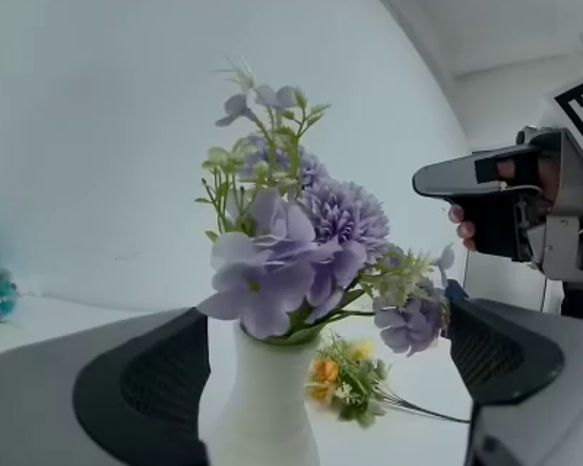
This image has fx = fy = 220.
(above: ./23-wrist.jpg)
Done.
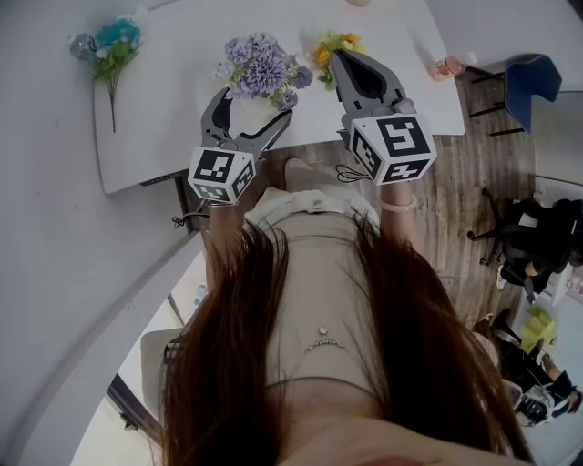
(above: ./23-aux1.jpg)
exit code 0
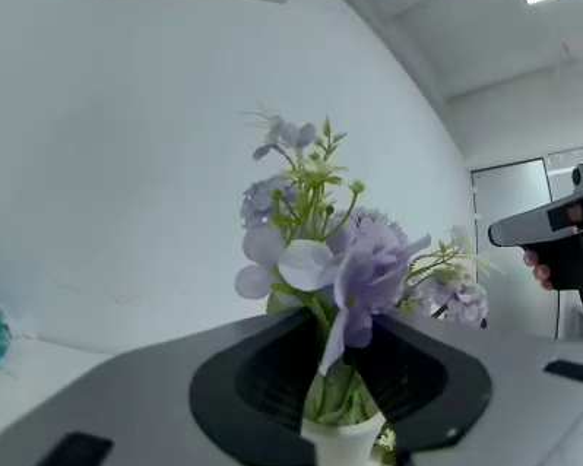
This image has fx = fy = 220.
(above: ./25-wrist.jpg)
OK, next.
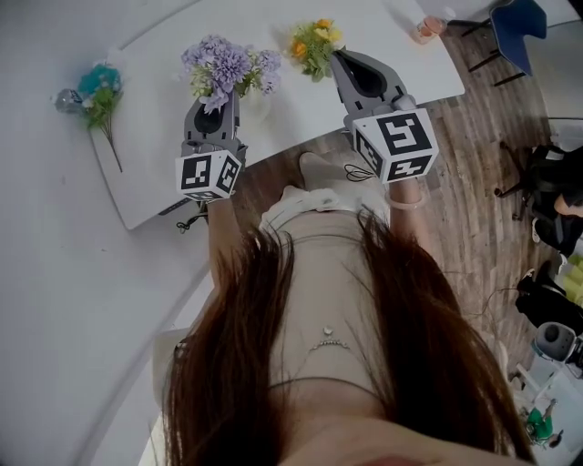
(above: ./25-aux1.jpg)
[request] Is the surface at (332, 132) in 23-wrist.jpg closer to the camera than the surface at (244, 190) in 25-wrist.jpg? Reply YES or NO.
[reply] NO.
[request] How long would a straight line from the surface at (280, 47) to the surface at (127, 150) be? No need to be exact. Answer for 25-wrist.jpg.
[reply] 0.63 m.
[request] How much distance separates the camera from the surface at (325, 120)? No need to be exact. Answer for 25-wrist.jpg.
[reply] 0.76 m.
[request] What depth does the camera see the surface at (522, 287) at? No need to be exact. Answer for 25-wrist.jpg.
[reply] 1.63 m.
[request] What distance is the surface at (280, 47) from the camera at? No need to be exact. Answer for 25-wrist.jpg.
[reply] 0.64 m.
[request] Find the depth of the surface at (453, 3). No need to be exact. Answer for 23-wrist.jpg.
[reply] 1.05 m.
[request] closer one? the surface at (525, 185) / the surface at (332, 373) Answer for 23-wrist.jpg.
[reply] The surface at (525, 185).
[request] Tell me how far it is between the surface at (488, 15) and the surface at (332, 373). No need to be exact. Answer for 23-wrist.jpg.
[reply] 3.03 m.
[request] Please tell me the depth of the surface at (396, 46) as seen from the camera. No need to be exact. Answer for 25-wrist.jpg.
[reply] 1.53 m.
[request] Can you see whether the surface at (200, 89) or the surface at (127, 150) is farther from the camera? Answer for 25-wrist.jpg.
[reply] The surface at (200, 89).
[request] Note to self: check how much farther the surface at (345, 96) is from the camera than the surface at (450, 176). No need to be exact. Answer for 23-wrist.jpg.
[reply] 0.64 m.
